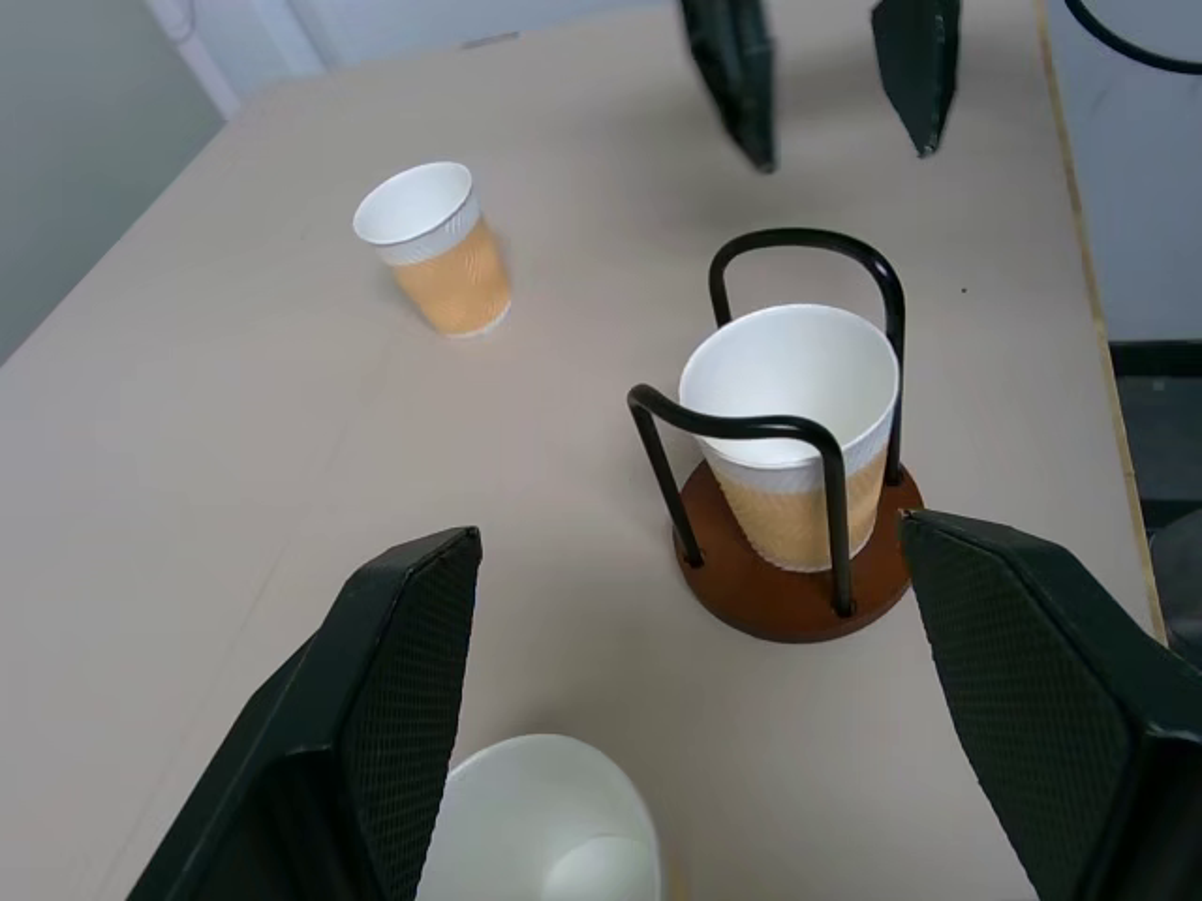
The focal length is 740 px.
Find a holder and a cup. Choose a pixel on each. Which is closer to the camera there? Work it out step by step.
Holder: at (770, 618), depth: about 28.0 cm
Cup: at (423, 224), depth: about 41.4 cm
Depths: 28.0 < 41.4
Closer to the camera: holder
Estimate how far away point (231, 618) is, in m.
0.36
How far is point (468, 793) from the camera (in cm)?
20.0
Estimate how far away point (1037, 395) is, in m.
0.32
